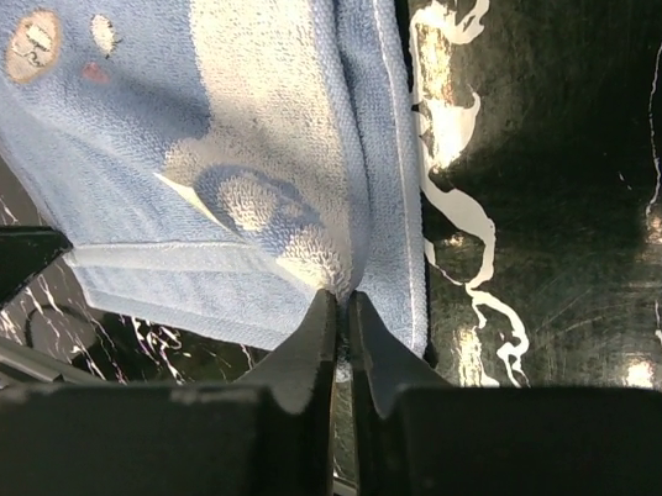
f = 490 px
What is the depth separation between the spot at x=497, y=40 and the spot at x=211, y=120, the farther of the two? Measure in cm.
Approx. 5.9 cm.
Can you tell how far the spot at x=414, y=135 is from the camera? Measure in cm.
Approx. 14.6 cm.
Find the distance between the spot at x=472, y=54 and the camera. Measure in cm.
Approx. 12.5 cm.
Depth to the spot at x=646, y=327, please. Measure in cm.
Approx. 13.6 cm.
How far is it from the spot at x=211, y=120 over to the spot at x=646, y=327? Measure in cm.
Approx. 15.9 cm.
